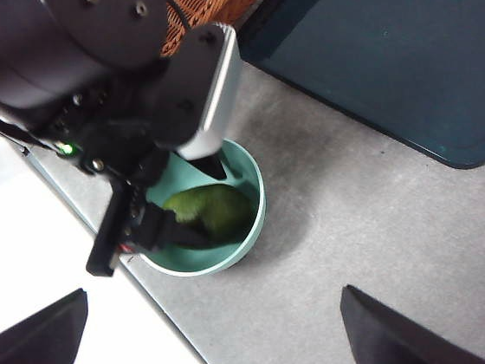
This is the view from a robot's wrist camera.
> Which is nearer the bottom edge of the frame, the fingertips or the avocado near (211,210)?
the fingertips
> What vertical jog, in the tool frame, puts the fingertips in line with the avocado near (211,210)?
4.2 centimeters down
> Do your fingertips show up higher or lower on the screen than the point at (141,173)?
lower
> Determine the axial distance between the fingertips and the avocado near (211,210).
17.9 centimeters
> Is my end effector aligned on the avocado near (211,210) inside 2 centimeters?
no
